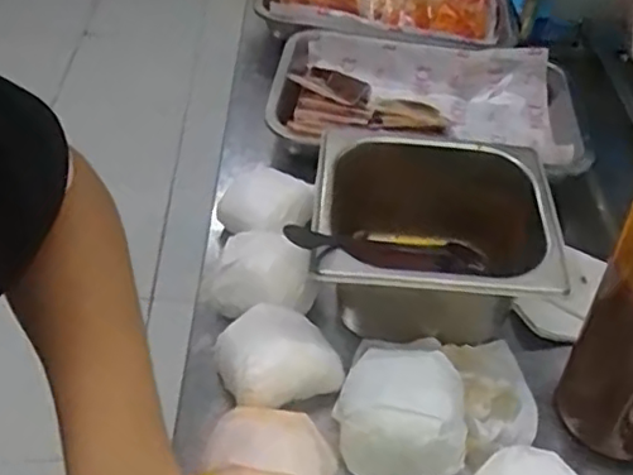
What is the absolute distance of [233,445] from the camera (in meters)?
0.422

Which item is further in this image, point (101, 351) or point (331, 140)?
point (331, 140)

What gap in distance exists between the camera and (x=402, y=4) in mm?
849

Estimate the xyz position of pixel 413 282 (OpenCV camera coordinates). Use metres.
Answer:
(0.063, 0.029, 0.457)

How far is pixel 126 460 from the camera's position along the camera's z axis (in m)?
0.335

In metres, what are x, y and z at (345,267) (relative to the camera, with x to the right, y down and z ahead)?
(0.019, 0.020, 0.465)

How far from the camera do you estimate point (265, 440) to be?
424mm

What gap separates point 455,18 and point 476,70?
0.104 metres

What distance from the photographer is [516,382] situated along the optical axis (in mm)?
508

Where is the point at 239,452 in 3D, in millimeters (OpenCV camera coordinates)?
(-45, 126, 417)

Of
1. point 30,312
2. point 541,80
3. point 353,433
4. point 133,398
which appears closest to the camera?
point 133,398

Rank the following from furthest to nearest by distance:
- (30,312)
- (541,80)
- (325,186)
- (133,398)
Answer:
(541,80) → (325,186) → (30,312) → (133,398)

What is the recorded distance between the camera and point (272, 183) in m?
0.618

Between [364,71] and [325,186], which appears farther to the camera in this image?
[364,71]

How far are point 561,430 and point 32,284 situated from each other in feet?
1.188

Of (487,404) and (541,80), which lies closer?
(487,404)

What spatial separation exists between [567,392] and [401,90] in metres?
0.402

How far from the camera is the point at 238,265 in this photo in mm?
523

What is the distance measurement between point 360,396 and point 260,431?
69mm

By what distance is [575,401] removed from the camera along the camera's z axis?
48.8 cm

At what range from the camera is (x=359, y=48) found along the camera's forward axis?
787mm

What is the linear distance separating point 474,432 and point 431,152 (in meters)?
0.224

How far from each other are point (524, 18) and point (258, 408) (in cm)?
62.7
